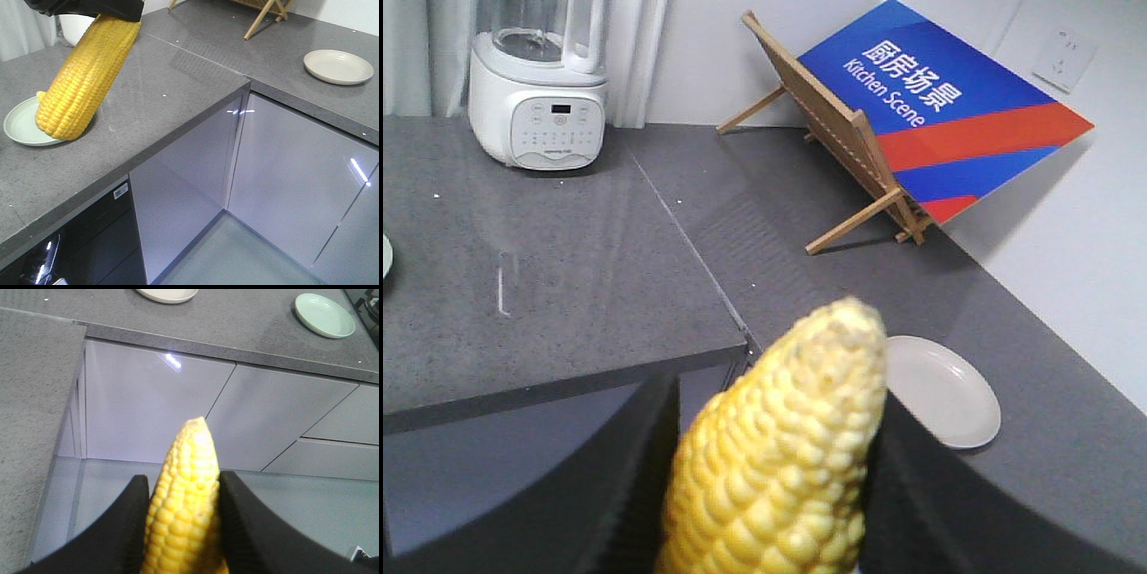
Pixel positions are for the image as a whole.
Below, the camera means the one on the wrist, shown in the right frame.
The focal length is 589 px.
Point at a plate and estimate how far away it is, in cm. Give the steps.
Pixel: (944, 389)
Edge pixels: (889, 337), (993, 441)
Apparent size = sqrt((993 - 889)^2 + (441 - 337)^2) = 147 px
True size ≈ 19.9 cm
Distance from the camera = focal length * true size / apparent size = 589 * 19.9 / 147 = 79.7 cm
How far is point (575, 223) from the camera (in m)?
0.937
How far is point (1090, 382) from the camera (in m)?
1.018
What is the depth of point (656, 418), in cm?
10.0
